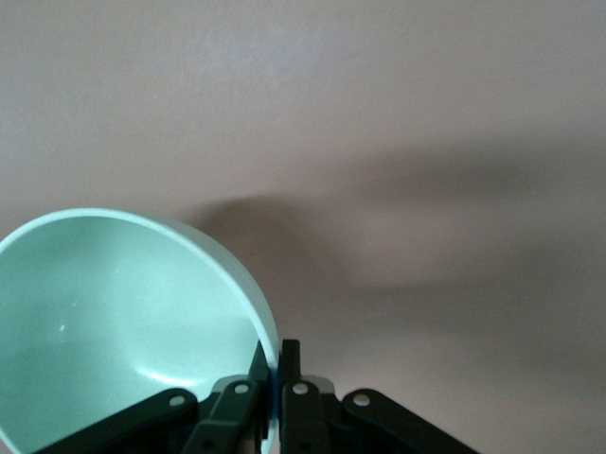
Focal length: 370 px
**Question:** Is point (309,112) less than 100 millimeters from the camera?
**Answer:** No

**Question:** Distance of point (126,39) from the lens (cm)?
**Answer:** 19.9 centimeters or so.

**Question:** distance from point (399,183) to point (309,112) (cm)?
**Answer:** roughly 6.2 centimeters

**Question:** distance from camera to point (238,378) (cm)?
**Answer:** The camera is 12.7 centimeters from point (238,378).

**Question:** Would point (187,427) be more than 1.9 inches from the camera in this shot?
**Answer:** Yes

